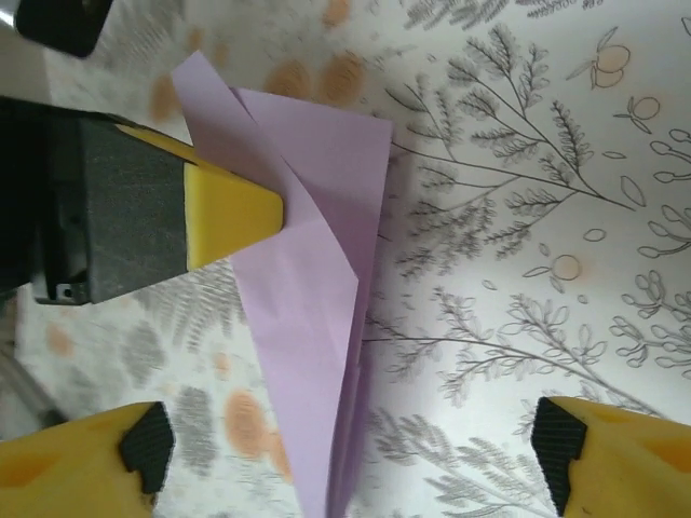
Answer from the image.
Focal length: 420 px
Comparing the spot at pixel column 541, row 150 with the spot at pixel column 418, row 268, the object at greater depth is the spot at pixel column 418, row 268.
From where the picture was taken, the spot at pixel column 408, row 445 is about 18.3 cm away.
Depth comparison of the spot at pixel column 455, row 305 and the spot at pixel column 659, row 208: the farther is the spot at pixel column 455, row 305.
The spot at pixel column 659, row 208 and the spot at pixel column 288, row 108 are 12.9 cm apart.
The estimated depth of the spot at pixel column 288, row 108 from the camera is 15.9 cm.
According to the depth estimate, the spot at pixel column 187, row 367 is 29.8 cm from the camera.
